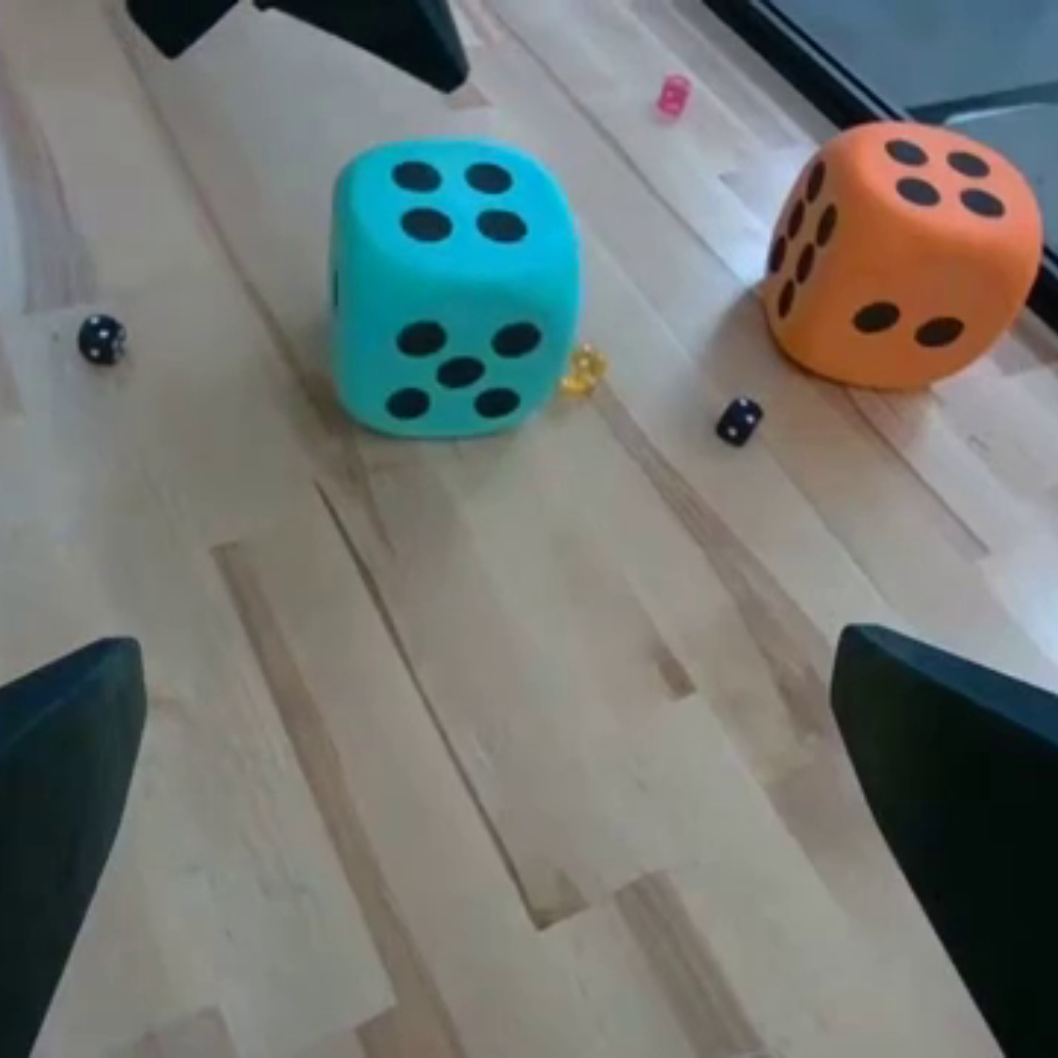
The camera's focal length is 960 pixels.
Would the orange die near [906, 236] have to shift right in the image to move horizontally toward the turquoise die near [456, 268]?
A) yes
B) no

B)

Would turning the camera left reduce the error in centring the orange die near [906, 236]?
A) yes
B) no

B)

